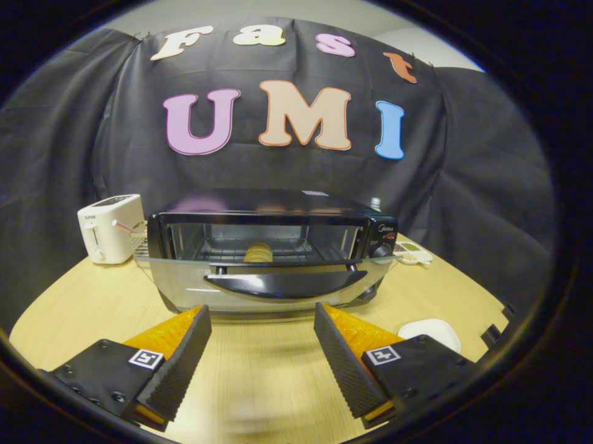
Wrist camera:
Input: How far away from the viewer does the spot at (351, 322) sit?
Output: The depth is 11 cm.
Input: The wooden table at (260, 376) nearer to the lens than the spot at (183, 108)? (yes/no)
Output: Yes
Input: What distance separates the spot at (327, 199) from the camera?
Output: Roughly 35 cm from the viewpoint.
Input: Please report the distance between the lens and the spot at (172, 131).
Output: Approximately 56 cm.
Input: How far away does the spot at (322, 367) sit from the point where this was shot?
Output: About 20 cm.
